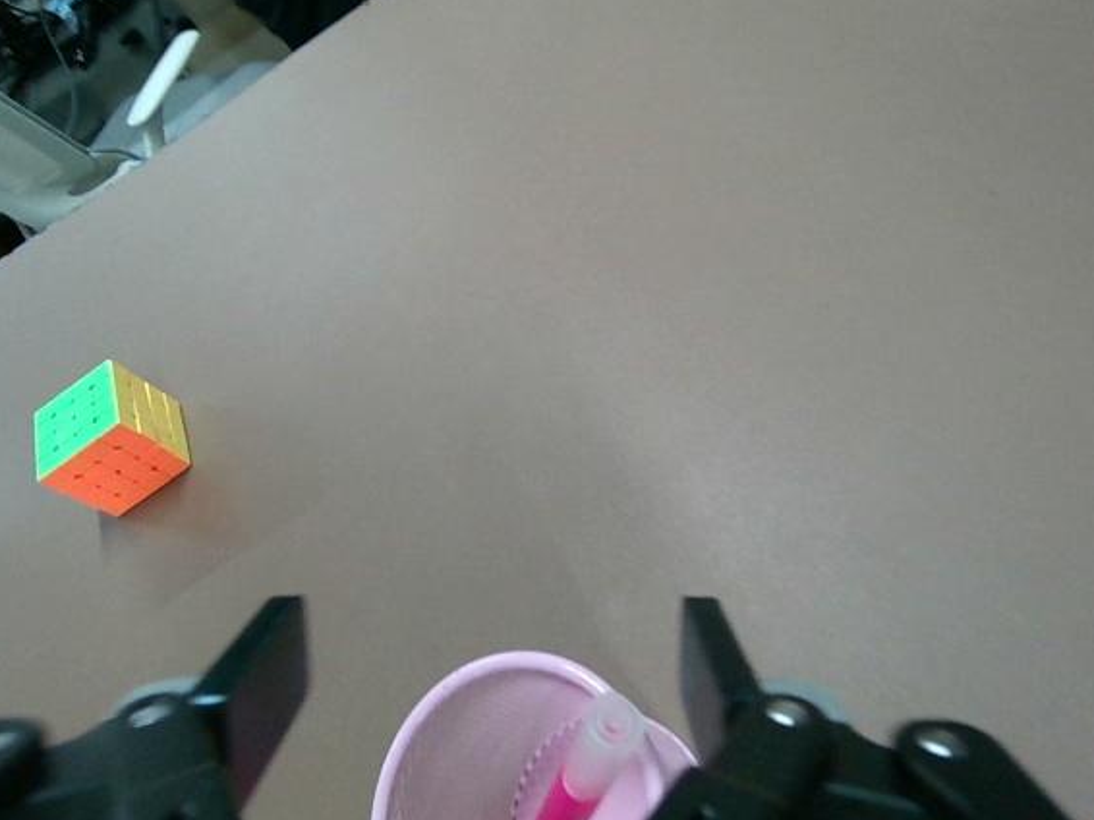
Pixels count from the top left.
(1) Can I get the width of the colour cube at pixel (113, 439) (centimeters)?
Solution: 8.8 cm
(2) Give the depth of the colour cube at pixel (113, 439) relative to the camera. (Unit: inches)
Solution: 17.1 in
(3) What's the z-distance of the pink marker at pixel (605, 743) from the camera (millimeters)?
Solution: 203 mm
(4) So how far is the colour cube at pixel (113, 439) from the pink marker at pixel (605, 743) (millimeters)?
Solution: 360 mm
